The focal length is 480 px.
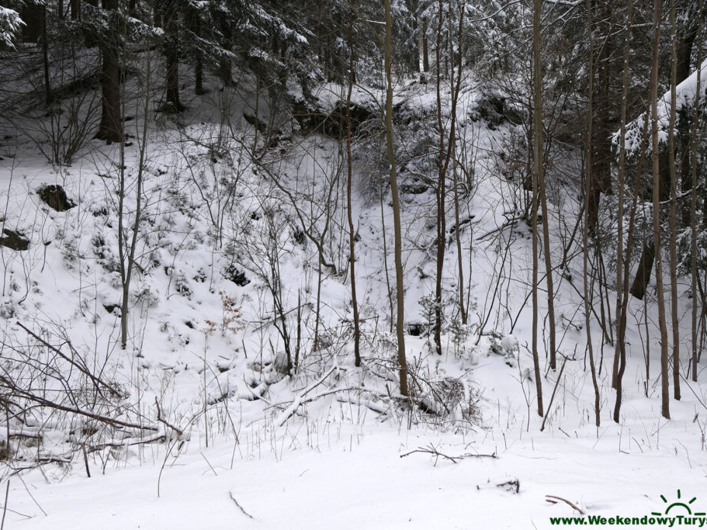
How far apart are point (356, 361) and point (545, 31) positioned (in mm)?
7429

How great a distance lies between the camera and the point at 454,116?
716 centimetres

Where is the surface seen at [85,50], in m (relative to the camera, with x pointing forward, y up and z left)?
(14.07, 6.27, 7.83)

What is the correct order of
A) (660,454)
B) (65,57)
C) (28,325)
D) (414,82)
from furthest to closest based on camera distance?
(414,82)
(65,57)
(28,325)
(660,454)

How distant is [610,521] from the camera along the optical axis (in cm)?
216

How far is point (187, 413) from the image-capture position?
5.61m

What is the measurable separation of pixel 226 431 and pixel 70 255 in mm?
5631

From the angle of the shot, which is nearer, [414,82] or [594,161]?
[594,161]

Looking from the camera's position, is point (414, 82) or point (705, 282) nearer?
point (705, 282)

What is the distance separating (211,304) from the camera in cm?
908

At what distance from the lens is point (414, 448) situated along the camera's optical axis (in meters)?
3.65

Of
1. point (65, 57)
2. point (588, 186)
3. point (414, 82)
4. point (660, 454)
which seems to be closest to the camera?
point (660, 454)

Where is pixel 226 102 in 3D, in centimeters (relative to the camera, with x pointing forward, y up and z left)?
(1377, 466, 365)

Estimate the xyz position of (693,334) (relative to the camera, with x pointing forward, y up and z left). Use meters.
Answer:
(6.47, -0.95, -4.62)

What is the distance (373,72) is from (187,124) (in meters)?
5.49

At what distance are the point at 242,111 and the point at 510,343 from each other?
10.7 meters

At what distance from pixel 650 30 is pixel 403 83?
38.7 ft

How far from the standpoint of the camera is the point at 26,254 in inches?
321

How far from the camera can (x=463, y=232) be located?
1178 centimetres

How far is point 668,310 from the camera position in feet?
33.8

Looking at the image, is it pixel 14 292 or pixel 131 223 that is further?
pixel 131 223

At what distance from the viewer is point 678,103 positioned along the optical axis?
6976 mm

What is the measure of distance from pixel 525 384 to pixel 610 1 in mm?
5112
